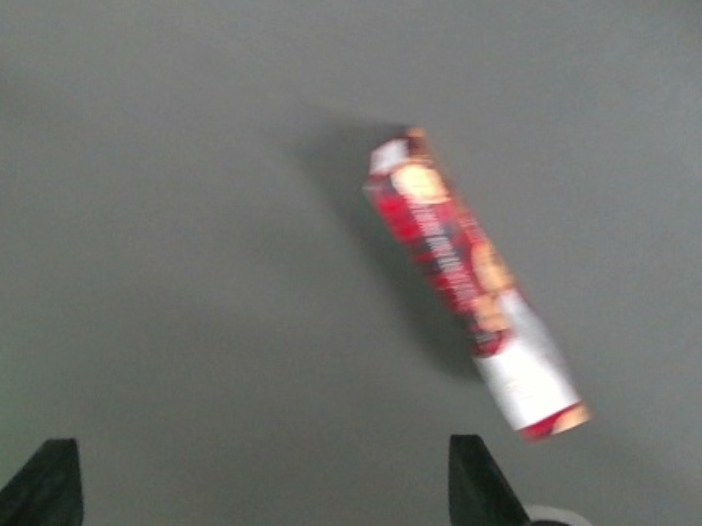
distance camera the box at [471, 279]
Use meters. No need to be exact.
0.44
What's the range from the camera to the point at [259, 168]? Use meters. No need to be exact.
0.47
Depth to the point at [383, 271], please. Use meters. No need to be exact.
0.50
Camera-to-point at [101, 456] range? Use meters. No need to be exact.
0.57
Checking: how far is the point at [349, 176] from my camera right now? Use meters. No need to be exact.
0.48
